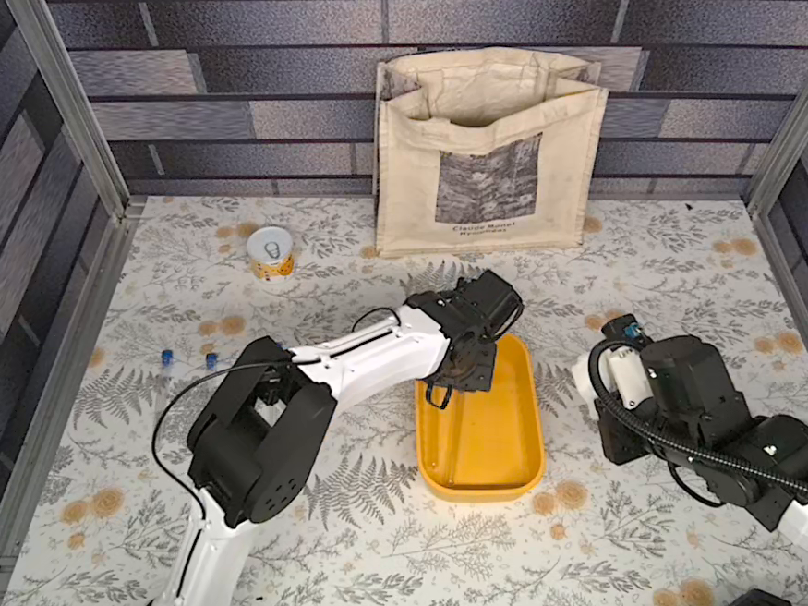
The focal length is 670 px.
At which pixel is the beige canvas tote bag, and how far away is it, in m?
(486, 149), 0.950 m
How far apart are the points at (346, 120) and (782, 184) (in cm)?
79.5
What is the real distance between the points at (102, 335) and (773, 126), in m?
1.171
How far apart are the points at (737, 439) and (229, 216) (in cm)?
91.1
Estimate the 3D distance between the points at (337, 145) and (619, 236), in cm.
52.5
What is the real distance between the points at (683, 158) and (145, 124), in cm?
95.4
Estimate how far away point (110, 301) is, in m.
1.094
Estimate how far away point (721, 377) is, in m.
0.591
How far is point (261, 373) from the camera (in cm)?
54.7
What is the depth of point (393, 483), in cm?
90.0
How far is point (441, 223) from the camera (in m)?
1.090
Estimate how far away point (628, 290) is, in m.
1.109
